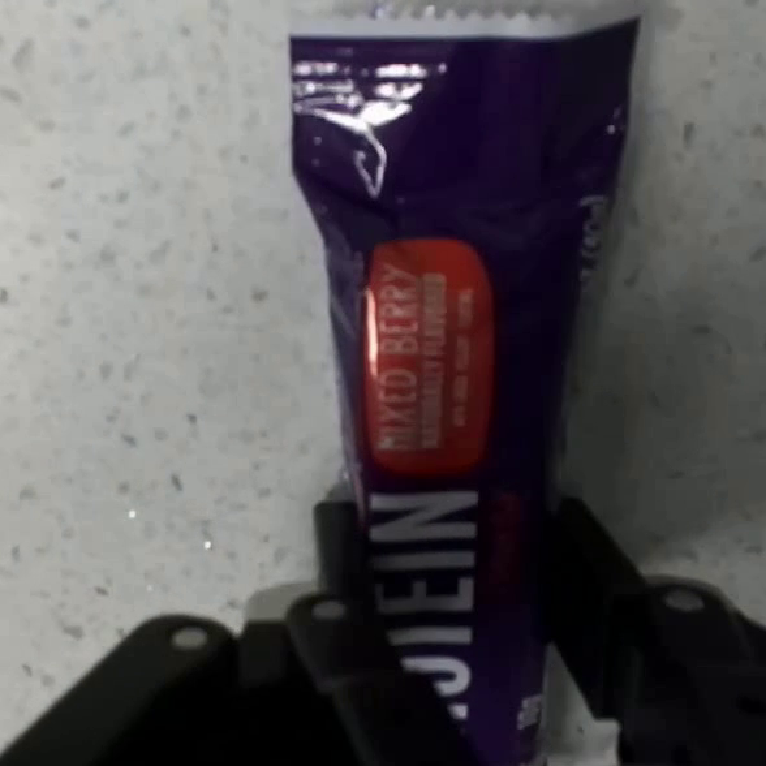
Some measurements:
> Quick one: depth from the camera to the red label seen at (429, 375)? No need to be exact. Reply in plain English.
Around 0.14 m.
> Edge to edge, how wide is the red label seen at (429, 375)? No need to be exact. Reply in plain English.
0.02 m
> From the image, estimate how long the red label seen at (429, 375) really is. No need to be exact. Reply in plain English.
Maybe 0.04 m.
